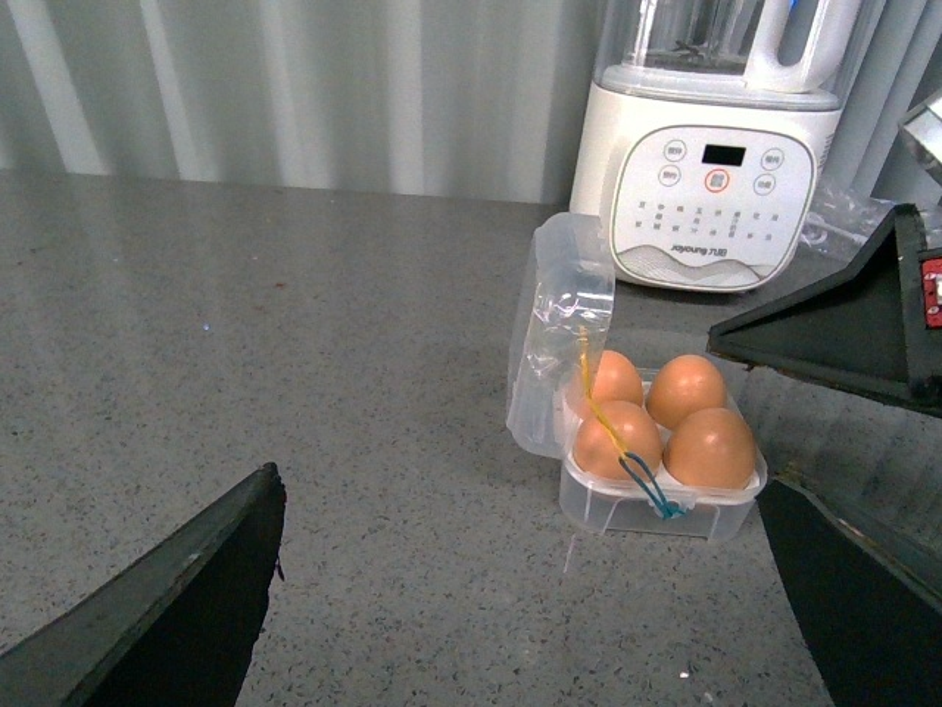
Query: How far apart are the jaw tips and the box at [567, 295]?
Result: approx 146 mm
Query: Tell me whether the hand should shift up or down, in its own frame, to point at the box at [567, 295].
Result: down
